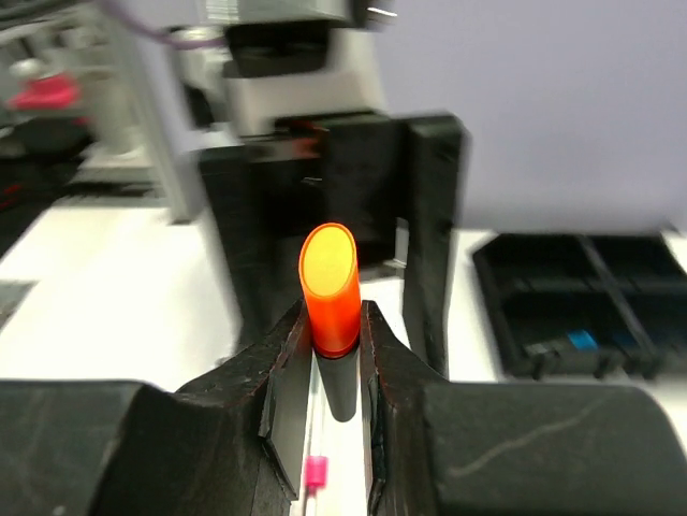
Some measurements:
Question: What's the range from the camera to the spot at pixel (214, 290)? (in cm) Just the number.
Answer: 71.5

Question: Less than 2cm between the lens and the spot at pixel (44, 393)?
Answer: No.

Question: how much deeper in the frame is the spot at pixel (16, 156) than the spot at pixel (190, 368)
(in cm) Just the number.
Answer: 185.3

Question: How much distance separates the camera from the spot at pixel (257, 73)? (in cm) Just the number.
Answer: 17.1

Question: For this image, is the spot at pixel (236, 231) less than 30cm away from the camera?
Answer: Yes.

